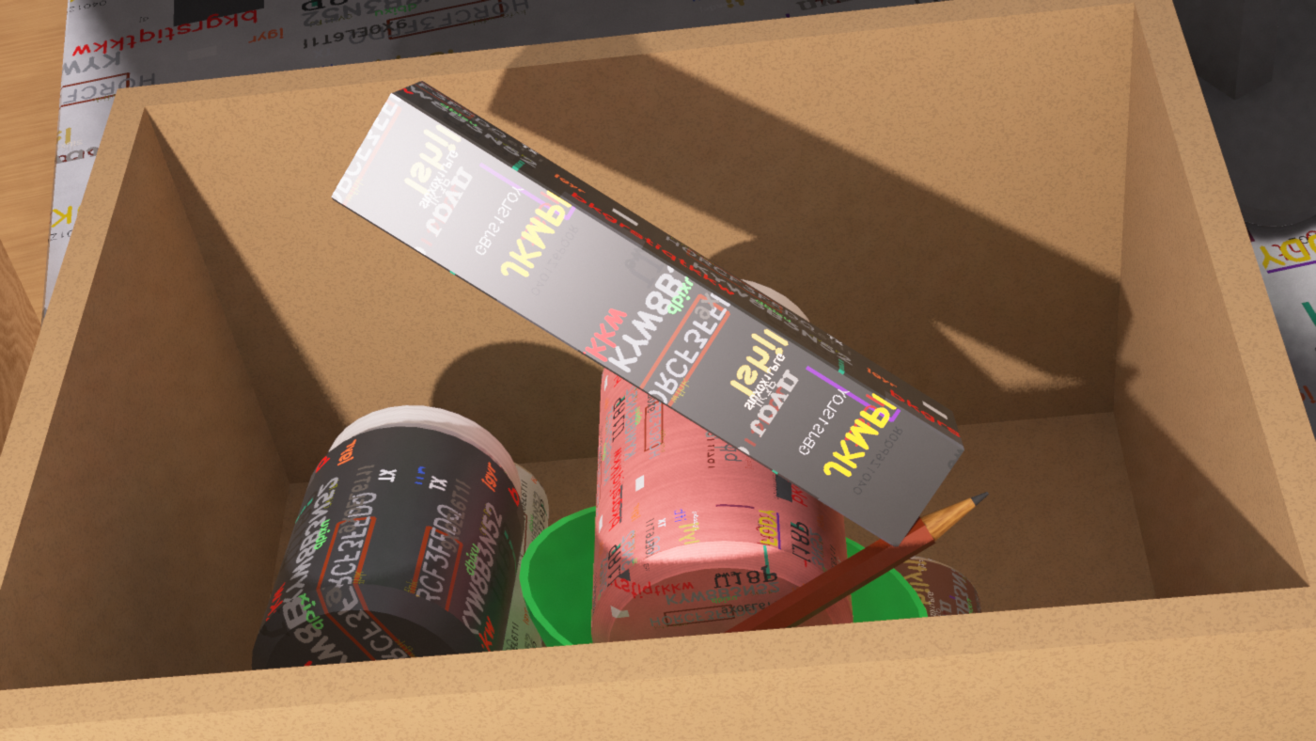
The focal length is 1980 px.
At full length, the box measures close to 21 centimetres.
